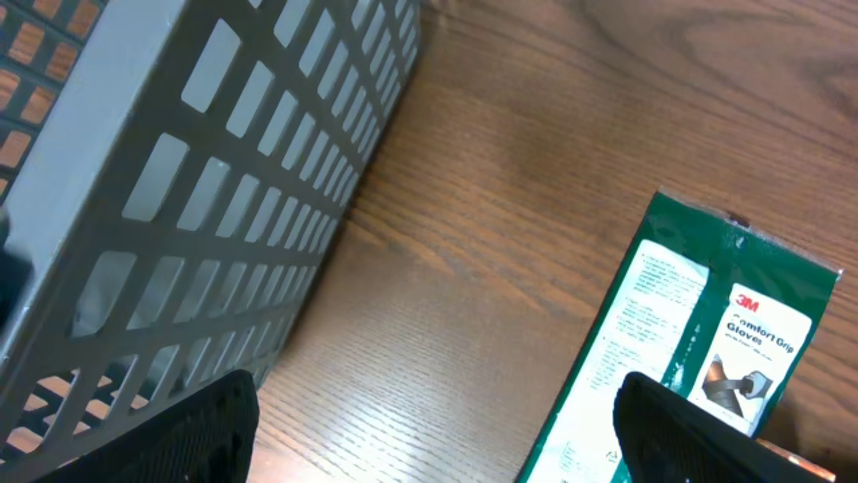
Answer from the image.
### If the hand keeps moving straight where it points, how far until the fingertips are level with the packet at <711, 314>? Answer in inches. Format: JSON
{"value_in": 7}

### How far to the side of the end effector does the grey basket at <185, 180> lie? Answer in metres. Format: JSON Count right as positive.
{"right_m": -0.07}

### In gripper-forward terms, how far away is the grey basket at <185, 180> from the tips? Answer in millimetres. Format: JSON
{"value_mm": 56}

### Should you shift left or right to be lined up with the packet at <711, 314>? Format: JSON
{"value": "right"}

